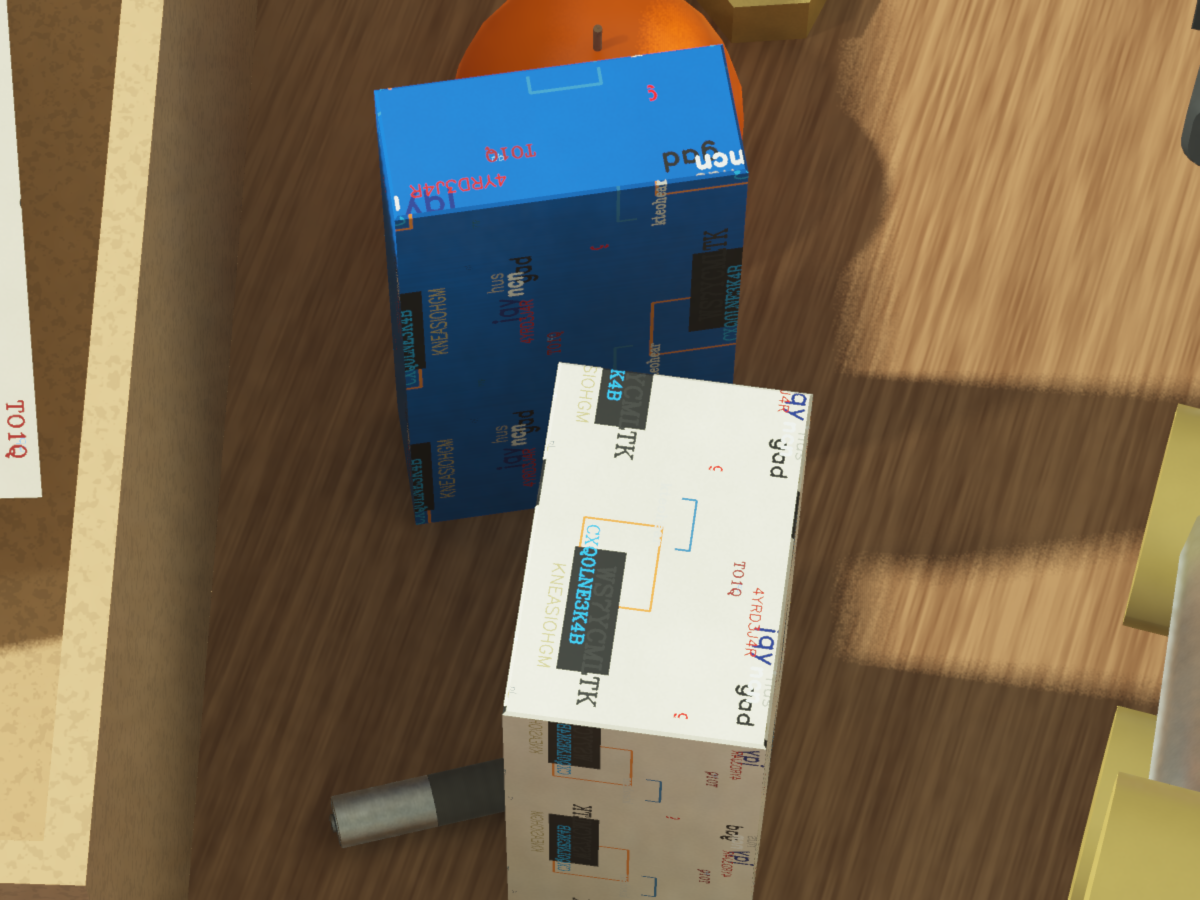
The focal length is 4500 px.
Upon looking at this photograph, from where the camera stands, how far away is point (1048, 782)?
1228 millimetres

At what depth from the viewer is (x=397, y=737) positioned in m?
1.23

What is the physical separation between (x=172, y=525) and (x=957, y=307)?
0.878ft

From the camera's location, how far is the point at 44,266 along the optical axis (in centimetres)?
129.3

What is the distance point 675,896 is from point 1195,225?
28.0 centimetres

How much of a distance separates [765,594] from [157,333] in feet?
0.53

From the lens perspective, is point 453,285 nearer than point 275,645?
Yes

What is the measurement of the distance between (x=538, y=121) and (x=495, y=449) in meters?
0.14

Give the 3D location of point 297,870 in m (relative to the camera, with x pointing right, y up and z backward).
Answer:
(-0.082, -0.114, -1.215)

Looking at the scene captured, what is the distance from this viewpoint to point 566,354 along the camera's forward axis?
1181 millimetres

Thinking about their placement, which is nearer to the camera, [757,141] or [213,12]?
[213,12]

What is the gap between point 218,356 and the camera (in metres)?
1.25

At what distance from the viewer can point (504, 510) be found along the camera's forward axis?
1.26m

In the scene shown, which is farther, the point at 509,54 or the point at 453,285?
the point at 509,54

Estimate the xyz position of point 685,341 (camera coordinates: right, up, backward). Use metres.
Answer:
(0.023, 0.029, -1.185)

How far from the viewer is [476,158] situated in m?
1.11

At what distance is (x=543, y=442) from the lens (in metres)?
1.23

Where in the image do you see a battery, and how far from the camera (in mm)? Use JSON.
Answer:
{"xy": [418, 803], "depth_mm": 1209}
